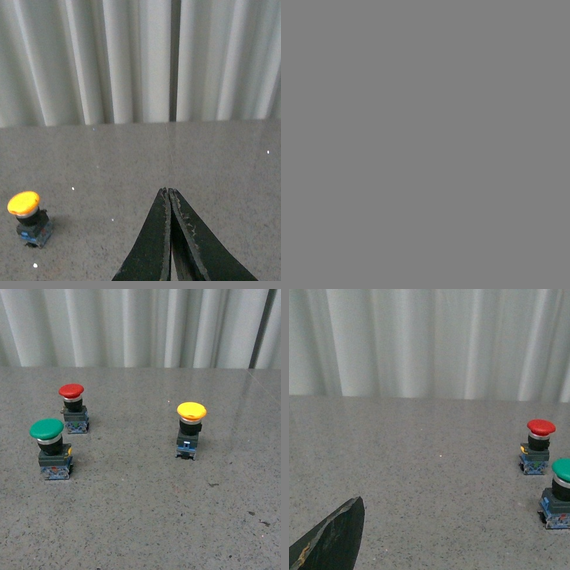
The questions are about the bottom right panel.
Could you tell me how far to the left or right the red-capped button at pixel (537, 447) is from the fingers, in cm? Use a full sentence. The horizontal offset in the image from the tool tip to the red-capped button at pixel (537, 447) is 12.6 centimetres to the right.
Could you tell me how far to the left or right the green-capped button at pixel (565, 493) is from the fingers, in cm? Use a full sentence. The horizontal offset in the image from the tool tip to the green-capped button at pixel (565, 493) is 11.9 centimetres to the right.
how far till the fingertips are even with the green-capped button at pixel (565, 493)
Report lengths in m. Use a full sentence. The axial distance from the jaws to the green-capped button at pixel (565, 493) is 0.131 metres.
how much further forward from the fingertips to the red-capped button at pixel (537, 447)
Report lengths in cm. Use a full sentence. The along-axis distance from the fingertips to the red-capped button at pixel (537, 447) works out to 23.9 centimetres.
